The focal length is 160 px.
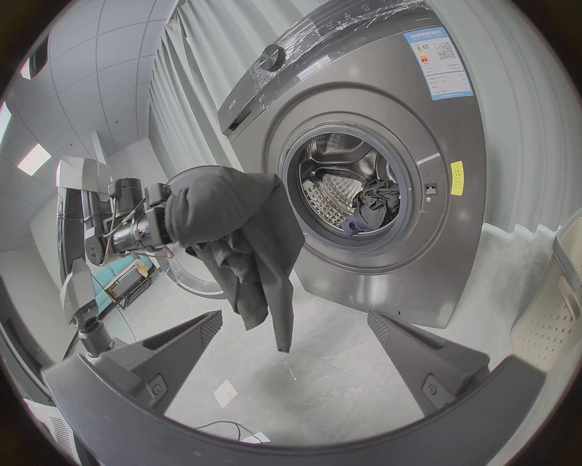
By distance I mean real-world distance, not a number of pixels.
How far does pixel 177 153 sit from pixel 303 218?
7.390ft

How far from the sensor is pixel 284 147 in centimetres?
35.7

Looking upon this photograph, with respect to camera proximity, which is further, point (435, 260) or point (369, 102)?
point (435, 260)

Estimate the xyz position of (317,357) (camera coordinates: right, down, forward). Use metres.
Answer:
(0.089, 0.433, 0.450)

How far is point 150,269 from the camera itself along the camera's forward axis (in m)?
2.155

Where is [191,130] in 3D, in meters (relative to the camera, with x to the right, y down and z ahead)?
(-0.941, -0.957, 1.172)

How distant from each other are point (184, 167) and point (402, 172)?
2.377 meters

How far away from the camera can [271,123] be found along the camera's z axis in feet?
1.051

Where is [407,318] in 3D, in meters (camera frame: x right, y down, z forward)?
(0.369, 0.272, 0.389)

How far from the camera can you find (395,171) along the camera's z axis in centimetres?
23.0

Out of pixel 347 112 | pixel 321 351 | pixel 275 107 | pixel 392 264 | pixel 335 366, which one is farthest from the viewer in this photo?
pixel 321 351

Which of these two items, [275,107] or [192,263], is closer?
[275,107]

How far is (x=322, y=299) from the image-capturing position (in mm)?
671

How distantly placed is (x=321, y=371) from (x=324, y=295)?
30.3 centimetres

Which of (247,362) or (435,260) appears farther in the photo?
(247,362)

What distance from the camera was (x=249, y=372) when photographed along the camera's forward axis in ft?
1.549

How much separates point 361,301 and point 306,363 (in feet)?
0.950

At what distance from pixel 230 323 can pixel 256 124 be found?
89.3 cm

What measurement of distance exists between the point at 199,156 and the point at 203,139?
27.2 cm

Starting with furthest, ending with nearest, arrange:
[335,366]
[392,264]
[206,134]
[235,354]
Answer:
1. [206,134]
2. [235,354]
3. [335,366]
4. [392,264]

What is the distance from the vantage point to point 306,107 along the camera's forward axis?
259 millimetres

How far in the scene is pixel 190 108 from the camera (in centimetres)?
99.1

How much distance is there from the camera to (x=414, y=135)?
0.589 feet
